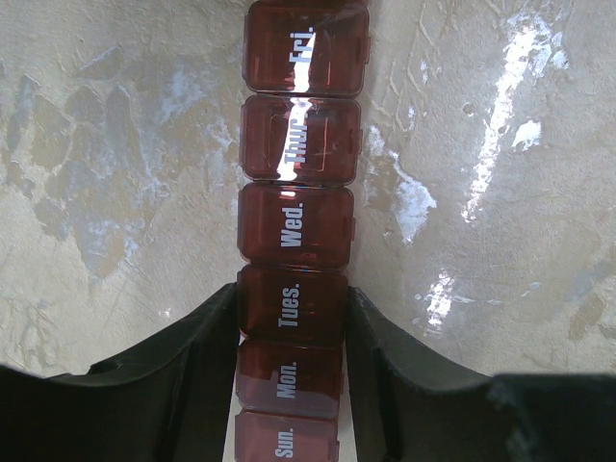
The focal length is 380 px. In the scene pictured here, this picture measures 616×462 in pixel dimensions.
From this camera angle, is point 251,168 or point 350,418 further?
point 350,418

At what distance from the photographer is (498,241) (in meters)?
0.140

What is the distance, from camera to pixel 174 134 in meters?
0.152

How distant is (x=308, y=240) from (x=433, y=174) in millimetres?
54

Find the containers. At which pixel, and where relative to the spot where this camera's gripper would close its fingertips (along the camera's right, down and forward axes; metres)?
(299, 225), offset (0.003, -0.027, -0.022)

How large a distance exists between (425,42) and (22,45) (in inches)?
6.45

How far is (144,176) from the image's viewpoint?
0.515 ft

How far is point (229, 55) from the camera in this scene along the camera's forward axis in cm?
14.4

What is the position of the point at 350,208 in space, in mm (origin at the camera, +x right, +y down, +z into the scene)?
(12, -8, 125)

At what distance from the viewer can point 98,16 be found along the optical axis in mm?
149

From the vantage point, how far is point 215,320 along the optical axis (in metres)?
0.105

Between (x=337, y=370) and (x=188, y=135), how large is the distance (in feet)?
0.354

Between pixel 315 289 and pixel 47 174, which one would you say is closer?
pixel 315 289

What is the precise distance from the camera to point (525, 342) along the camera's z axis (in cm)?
14.5

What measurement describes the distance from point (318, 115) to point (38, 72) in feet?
0.416

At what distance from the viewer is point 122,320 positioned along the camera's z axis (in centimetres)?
17.0

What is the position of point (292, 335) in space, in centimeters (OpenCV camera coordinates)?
(-0.8, 3.6, 13.2)

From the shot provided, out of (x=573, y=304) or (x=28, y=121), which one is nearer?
(x=573, y=304)
